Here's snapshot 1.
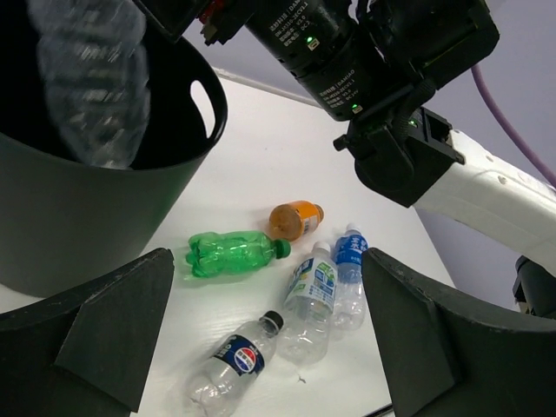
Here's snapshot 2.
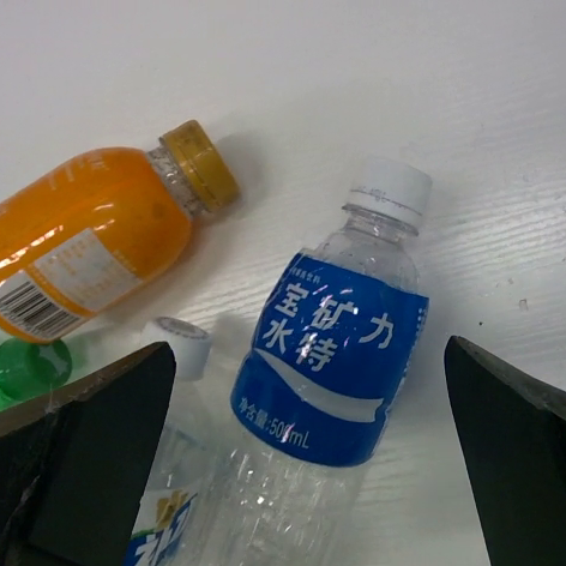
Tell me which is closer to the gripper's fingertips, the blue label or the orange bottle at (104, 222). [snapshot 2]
the blue label
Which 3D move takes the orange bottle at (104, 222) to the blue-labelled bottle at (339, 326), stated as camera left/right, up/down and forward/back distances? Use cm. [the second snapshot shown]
right by 9.5 cm, down by 4.0 cm, back by 2.8 cm
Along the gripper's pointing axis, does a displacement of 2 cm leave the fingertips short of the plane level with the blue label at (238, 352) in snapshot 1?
yes
